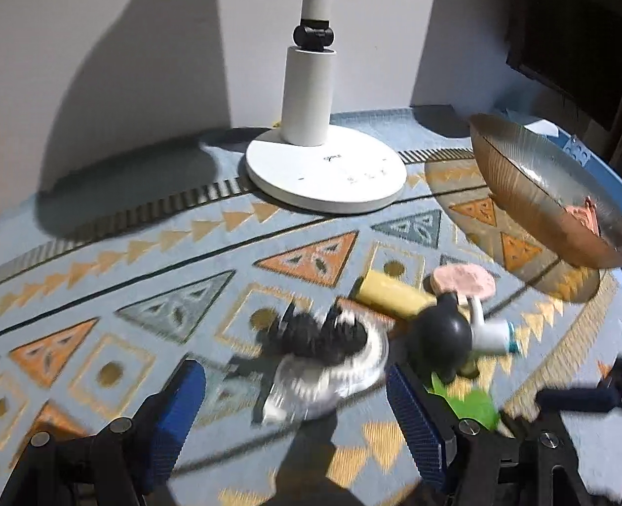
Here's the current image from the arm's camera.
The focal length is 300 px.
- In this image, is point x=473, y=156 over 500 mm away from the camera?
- No.
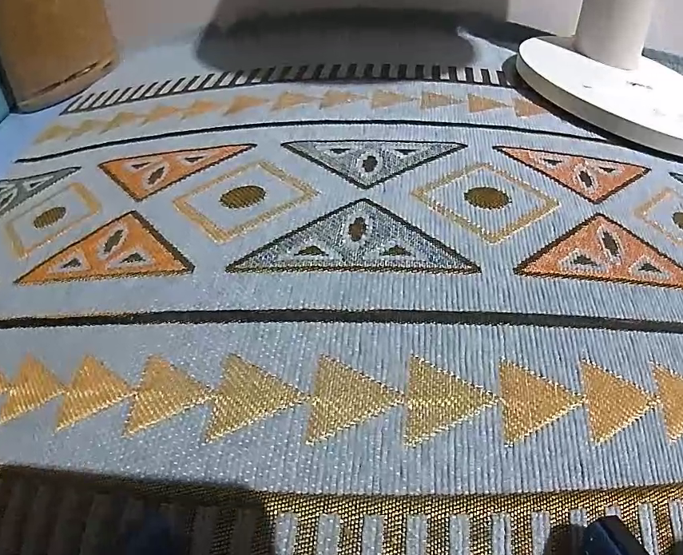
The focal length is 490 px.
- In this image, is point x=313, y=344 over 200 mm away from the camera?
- No.
